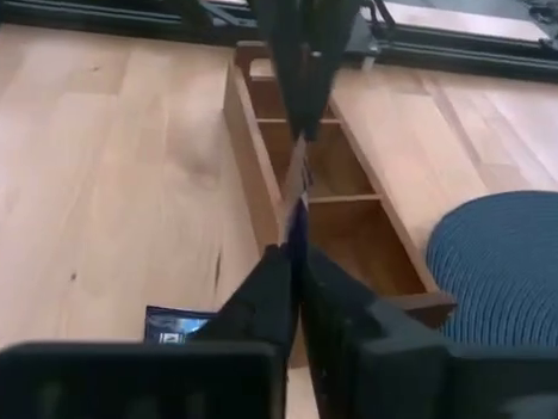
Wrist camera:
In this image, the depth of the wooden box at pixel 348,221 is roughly 26.3 centimetres.
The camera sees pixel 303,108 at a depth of 14.2 centimetres.
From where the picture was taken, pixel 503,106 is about 46.1 centimetres away.
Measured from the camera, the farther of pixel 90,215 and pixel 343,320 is pixel 90,215.
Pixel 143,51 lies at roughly 39.4 centimetres from the camera.
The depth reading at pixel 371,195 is 25.3 centimetres.
